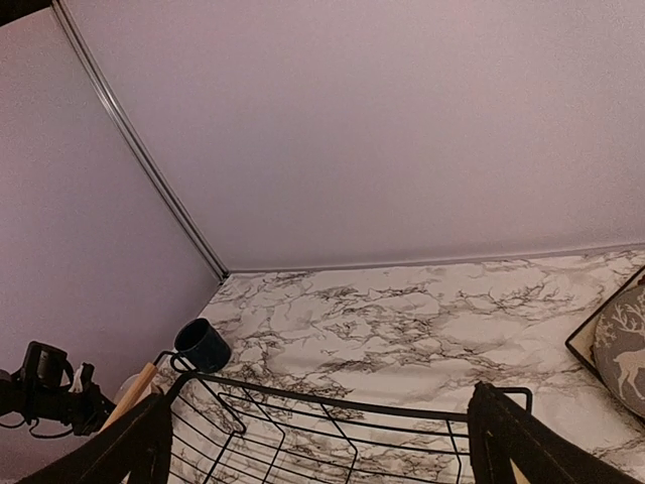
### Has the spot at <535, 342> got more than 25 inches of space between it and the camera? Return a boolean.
false

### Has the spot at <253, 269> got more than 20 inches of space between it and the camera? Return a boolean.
true

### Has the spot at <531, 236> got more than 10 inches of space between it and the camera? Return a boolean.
true

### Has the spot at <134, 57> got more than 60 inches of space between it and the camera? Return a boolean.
false

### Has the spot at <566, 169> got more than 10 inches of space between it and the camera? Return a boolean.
true

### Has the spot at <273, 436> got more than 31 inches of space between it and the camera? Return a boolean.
false

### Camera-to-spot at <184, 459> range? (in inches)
19.5 inches

